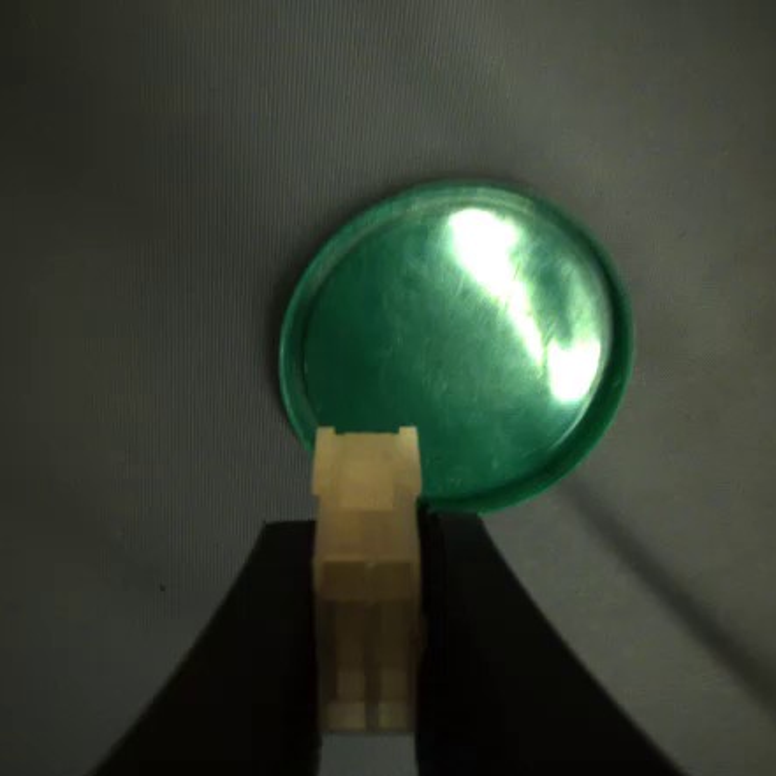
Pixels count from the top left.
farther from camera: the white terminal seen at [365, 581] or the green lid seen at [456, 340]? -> The green lid.
